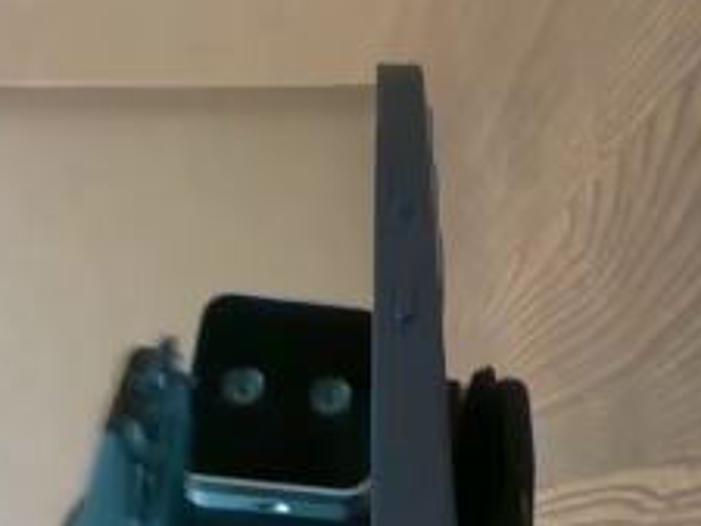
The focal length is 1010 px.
Checking the point at 500,141 against the point at 553,150, the farther from the camera turns out to be the point at 500,141.
Given the point at 696,150 and the point at 406,387, the farther one from the lens is the point at 696,150.
Looking through the camera, the point at 565,200 is about forty-five centimetres away.
Looking at the point at 331,452 and the point at 362,101, the one further back is the point at 362,101.
